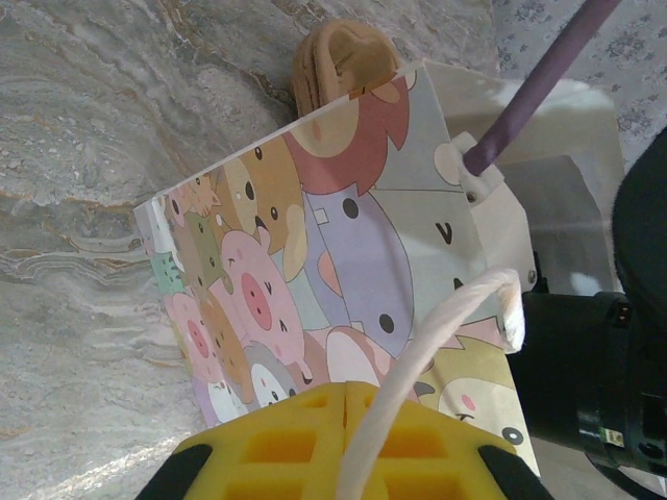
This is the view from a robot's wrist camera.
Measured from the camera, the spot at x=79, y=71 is 0.277 metres away.
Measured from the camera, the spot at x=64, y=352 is 0.263 metres away.
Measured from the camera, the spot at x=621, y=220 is 0.076 metres away.
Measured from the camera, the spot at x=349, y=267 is 0.136 metres away.
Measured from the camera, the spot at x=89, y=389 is 0.271 metres away.
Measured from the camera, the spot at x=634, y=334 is 0.126 metres away.
